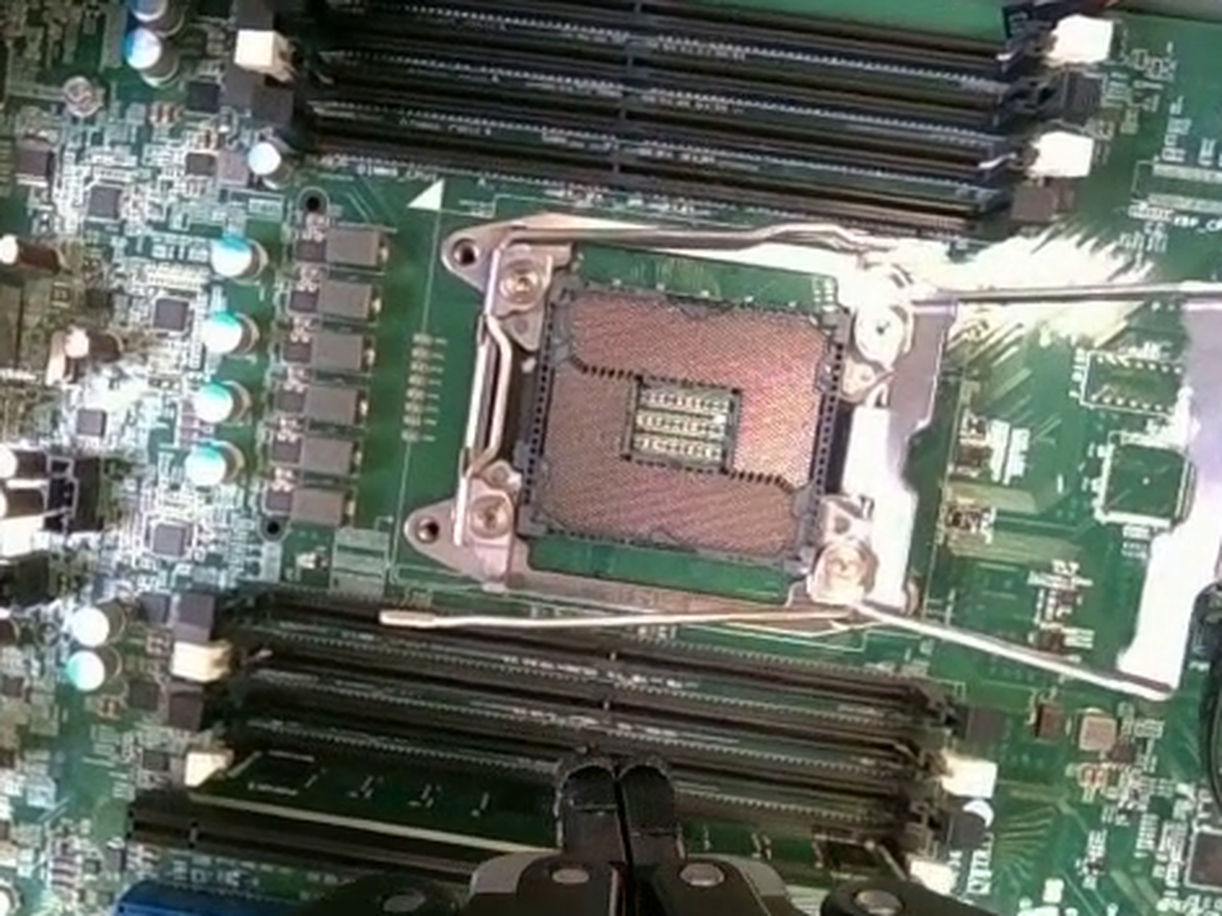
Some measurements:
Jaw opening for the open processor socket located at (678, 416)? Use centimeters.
6.2 centimeters.
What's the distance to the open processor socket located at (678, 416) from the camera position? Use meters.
0.202 meters.
